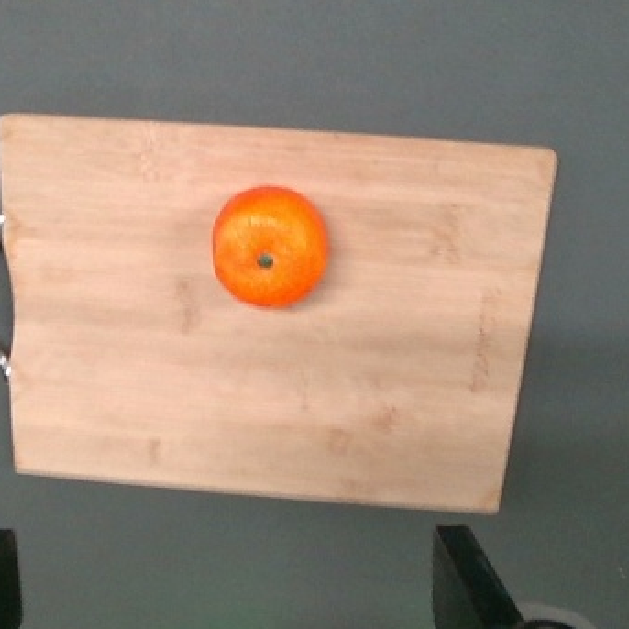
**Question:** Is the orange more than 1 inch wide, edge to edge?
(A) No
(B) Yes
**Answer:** (B)

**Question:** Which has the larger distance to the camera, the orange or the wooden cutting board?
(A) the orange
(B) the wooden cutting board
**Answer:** (B)

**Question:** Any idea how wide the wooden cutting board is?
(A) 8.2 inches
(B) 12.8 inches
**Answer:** (B)

